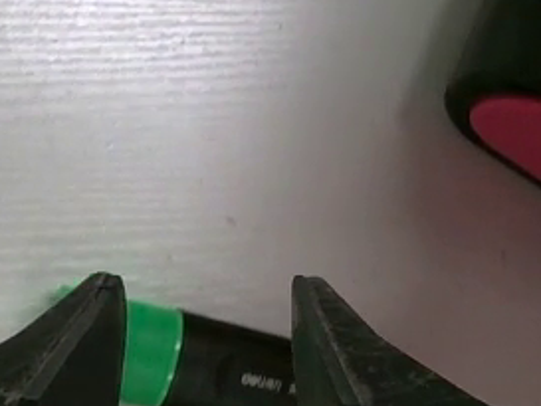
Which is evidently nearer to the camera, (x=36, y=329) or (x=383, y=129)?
(x=36, y=329)

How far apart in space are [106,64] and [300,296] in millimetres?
106

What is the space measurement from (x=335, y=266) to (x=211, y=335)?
51mm

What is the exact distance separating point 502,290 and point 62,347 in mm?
195

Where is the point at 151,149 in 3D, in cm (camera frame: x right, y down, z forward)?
(-3.3, -1.5, 21.3)

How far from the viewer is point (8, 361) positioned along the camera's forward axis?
9.8 centimetres

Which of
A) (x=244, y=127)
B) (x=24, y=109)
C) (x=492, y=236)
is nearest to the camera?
(x=24, y=109)

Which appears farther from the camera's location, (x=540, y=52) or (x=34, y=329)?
(x=540, y=52)

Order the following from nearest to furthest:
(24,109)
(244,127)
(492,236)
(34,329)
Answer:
(34,329)
(24,109)
(244,127)
(492,236)

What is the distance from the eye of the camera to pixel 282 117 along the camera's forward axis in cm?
23.0

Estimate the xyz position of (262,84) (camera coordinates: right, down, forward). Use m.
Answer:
(-0.003, -0.035, 0.227)

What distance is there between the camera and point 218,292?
22.1 cm

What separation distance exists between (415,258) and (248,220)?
2.34 inches

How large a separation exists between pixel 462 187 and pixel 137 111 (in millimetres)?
112

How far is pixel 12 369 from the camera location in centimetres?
9.4

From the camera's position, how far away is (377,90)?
243 millimetres

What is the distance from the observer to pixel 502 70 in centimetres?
21.4

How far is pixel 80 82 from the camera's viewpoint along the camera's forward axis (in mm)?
205

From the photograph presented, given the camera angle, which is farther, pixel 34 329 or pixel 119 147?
pixel 119 147

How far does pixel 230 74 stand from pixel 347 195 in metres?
0.052

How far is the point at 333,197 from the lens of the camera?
0.778 feet

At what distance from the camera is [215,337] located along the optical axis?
0.205 m

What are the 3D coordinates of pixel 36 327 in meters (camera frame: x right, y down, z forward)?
(-0.034, 0.018, 0.111)
